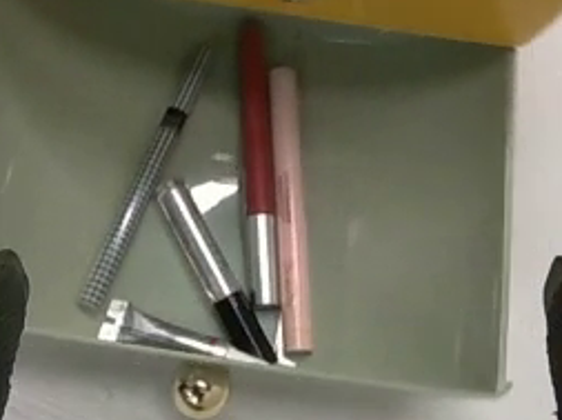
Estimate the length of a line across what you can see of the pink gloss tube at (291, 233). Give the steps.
Real size ≈ 13.0 cm
Endpoints: (284, 67), (297, 353)
Apparent size = √((297 − 284)² + (353 − 67)²) = 286 px
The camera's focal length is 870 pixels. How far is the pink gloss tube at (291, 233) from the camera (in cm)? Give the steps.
Depth = focal length × real size ÷ apparent size = 870 × 13.0 ÷ 286 = 39.5 cm
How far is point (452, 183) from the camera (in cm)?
37.3
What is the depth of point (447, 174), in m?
0.375
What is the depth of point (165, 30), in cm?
40.2
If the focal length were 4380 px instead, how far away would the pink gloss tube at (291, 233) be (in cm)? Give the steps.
Depth = focal length × real size ÷ apparent size = 4380 × 13.0 ÷ 286 = 199.1 cm
